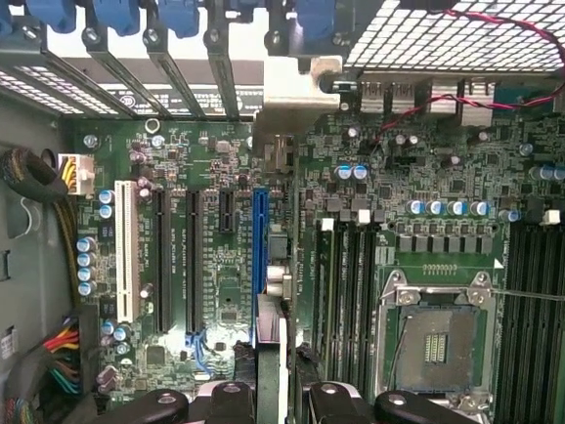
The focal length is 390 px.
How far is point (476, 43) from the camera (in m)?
0.162
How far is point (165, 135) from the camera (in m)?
0.237
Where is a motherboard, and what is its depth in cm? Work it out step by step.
Position in the image: (380, 236)
Edges: (80, 270), (544, 273)
Size in pixels = √((544 - 80)² + (273 - 270)²) = 464 px
Actual size ≈ 29.2 cm
Depth = focal length · actual size / size in pixels = 390 · 29.2 / 464 = 24.5 cm
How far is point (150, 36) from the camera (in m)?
0.126
